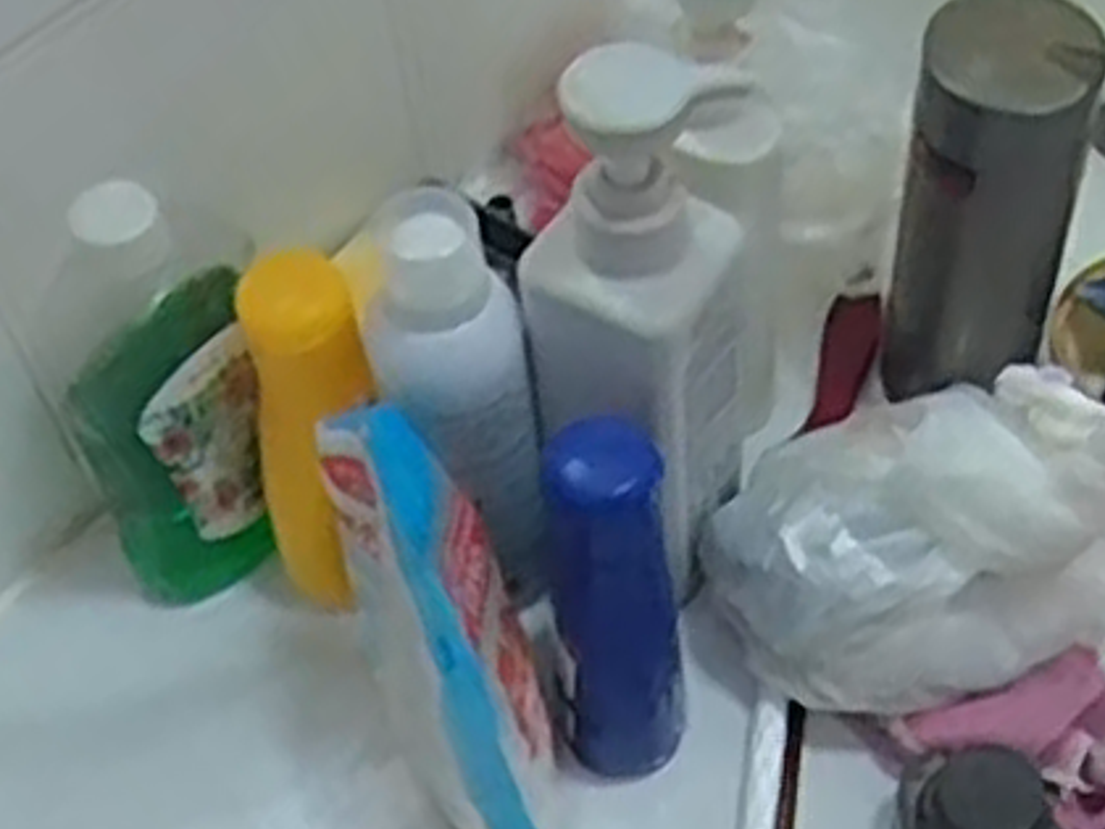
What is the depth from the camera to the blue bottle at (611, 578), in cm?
58.7
